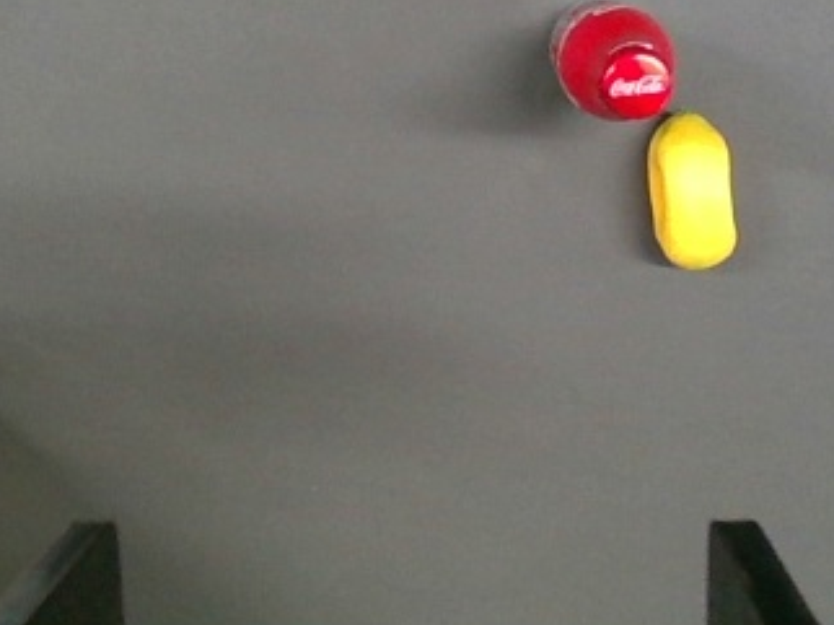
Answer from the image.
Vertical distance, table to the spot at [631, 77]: 177 millimeters
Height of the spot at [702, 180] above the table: 47 millimeters
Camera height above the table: 556 millimeters
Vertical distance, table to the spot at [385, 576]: 0 millimeters
